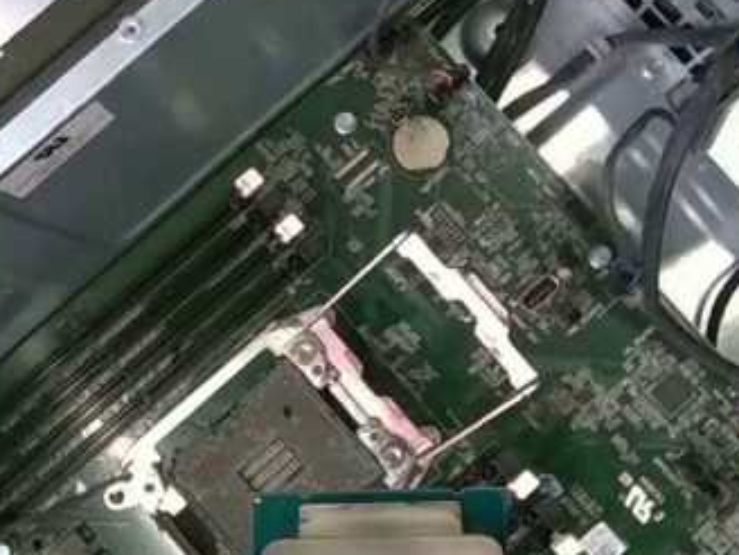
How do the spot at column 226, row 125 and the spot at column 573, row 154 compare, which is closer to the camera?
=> the spot at column 226, row 125
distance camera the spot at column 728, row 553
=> roughly 12.3 inches
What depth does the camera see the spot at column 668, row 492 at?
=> roughly 12.3 inches
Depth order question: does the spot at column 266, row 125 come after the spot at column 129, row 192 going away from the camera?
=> yes
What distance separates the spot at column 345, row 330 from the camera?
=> roughly 12.3 inches
